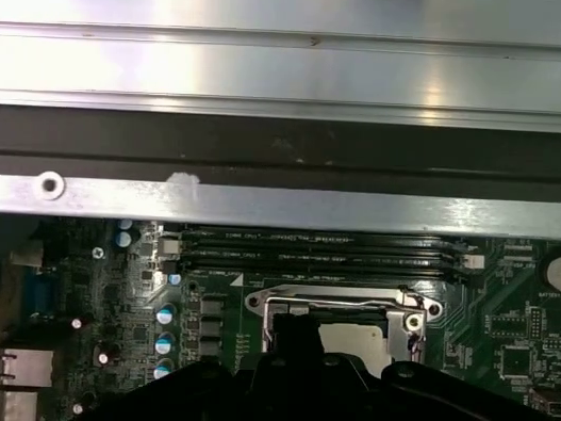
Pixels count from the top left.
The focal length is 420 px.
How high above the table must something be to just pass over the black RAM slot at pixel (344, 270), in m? 0.041 meters.
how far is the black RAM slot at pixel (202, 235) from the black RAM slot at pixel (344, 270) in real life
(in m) 0.075 meters.
